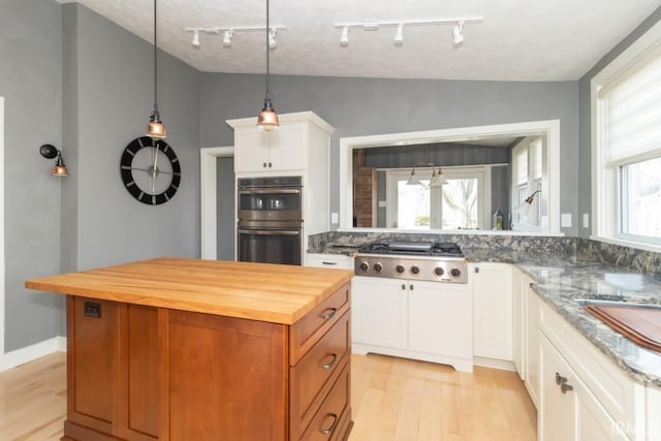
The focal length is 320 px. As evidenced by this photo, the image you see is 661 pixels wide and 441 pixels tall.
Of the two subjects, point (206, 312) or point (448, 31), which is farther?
point (448, 31)

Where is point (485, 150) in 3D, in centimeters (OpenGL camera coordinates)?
(240, 108, -489)

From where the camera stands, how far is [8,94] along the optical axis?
8.10ft

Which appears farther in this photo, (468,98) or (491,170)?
(491,170)

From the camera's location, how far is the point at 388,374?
8.23 feet

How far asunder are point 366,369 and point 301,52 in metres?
2.84

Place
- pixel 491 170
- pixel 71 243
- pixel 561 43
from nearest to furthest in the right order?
pixel 561 43 → pixel 71 243 → pixel 491 170

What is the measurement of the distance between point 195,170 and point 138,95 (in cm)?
103

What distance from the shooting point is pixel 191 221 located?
3.93m

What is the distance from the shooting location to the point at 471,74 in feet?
9.48

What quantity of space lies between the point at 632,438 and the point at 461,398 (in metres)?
1.53

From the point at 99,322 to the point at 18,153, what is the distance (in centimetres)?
197

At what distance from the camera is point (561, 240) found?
2.78m

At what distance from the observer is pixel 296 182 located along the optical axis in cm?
304

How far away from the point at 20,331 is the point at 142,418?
202 cm

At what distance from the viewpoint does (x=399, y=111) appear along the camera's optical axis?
3.26 meters

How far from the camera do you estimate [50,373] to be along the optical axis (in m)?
2.46

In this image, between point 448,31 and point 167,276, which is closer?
point 167,276

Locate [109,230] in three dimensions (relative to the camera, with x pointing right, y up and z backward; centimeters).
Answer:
(-207, -10, -297)

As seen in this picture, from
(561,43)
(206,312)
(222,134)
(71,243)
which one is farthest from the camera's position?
(222,134)

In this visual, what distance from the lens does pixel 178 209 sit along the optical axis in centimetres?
373

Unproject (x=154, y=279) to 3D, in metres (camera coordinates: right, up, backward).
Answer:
(-0.88, -0.30, -1.59)

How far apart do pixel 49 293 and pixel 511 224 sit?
5458 mm
